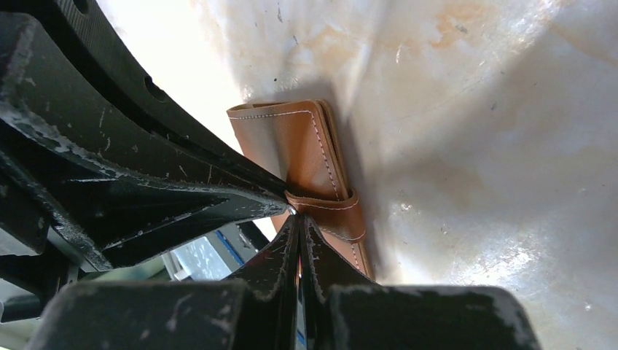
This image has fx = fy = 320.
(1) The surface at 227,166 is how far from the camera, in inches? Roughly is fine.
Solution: 5 in
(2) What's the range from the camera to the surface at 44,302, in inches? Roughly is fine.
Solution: 4 in
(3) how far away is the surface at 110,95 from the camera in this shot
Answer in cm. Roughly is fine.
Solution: 9 cm
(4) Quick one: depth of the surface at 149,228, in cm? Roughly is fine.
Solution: 12 cm
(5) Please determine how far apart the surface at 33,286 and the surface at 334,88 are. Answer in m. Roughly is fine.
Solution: 0.12 m
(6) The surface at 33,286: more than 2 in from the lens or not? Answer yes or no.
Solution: yes
